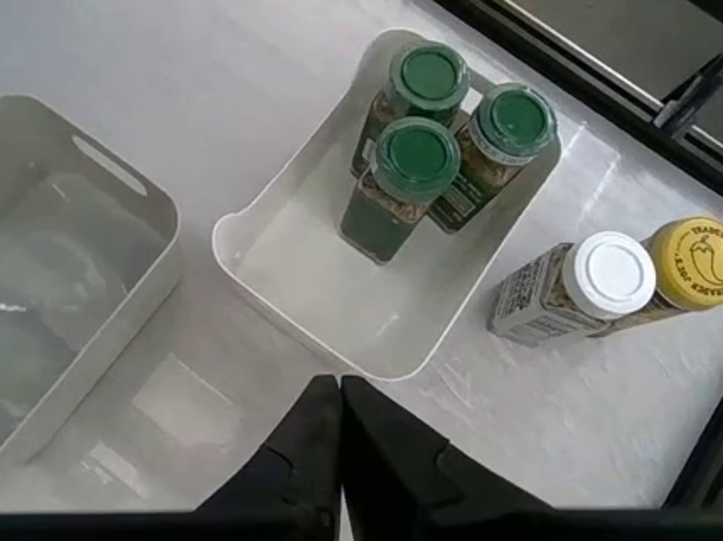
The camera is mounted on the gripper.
In the camera's image, would moving the yellow-lidded jar @ (698, 263) straight to the right head it toward the white-lidded jar @ (580, 287)? Return JSON.
=> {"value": "no"}
If you traced a finger across the picture starting from its right side, would it hit the white-lidded jar @ (580, 287) after the yellow-lidded jar @ (698, 263)? Return JSON.
=> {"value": "yes"}
